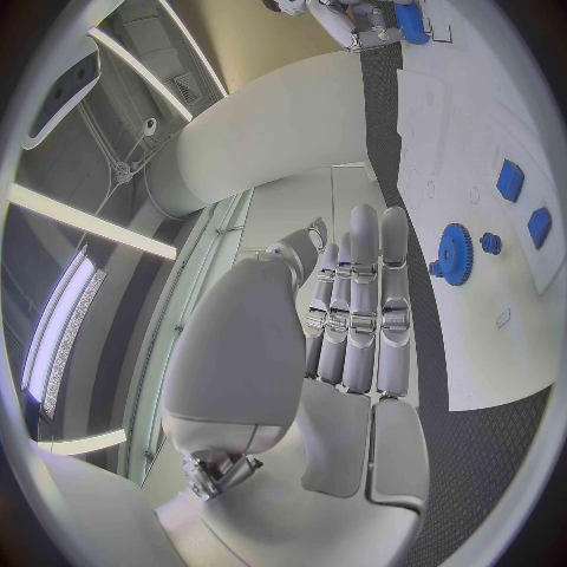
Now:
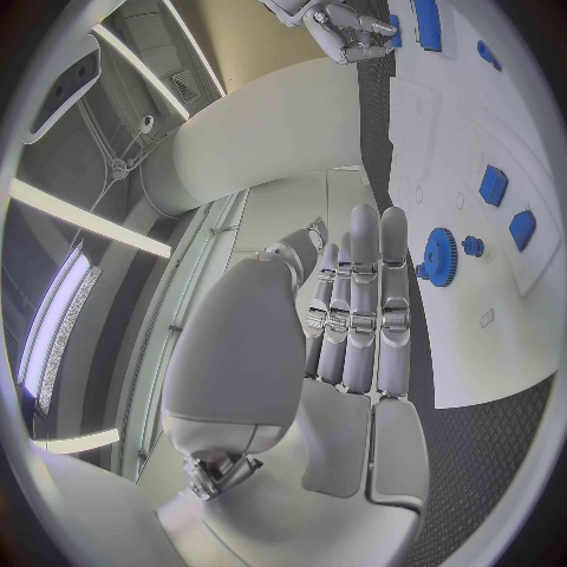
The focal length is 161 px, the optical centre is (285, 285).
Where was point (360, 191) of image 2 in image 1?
[366, 188]
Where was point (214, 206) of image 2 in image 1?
[219, 206]
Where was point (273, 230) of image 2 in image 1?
[279, 230]
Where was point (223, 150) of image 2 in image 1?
[227, 150]
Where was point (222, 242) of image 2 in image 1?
[227, 243]
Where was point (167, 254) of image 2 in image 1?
[172, 255]
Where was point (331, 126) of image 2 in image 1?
[335, 123]
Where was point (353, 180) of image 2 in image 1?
[358, 176]
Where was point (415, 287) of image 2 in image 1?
[427, 286]
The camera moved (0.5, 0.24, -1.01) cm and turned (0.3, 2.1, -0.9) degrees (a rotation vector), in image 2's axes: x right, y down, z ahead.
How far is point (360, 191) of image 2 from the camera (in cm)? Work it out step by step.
Match in image 1: (366, 188)
Lens distortion: too large to triangulate
Depth: about 120.1 cm
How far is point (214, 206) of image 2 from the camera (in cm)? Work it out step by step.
Match in image 1: (219, 206)
Lens distortion: too large to triangulate
Depth: about 210.4 cm
